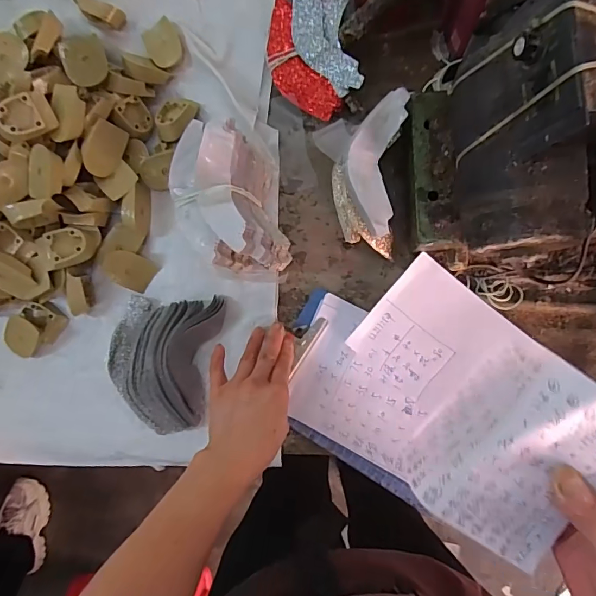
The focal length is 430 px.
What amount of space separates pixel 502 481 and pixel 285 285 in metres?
0.29

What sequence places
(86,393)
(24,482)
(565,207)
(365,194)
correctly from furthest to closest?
(24,482) → (86,393) → (365,194) → (565,207)

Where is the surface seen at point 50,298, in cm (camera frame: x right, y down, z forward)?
(-29.3, 0.1, 51.5)

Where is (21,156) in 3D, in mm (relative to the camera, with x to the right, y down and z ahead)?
(-298, -153, 468)

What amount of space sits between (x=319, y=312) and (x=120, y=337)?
0.23 meters

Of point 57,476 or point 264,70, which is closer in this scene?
point 264,70

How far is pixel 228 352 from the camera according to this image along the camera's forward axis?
0.49m

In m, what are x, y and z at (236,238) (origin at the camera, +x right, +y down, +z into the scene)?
(-0.054, -0.053, 0.387)

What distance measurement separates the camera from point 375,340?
0.47 meters

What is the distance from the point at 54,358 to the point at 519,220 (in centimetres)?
51.8

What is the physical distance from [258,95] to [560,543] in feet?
1.67

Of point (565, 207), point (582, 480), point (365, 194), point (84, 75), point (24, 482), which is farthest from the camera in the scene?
point (24, 482)

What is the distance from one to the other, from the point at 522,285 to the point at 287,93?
13.30 inches

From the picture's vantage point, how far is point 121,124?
0.49m

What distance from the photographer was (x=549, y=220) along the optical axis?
31.2 centimetres

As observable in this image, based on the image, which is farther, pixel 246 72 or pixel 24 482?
pixel 24 482

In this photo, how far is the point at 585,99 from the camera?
0.25m

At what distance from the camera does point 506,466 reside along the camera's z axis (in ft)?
0.91

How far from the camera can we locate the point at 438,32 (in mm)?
489

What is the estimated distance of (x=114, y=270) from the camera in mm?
479

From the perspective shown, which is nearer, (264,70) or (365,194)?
(365,194)

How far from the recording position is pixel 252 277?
50.1 cm

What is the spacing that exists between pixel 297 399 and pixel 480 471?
0.760 feet
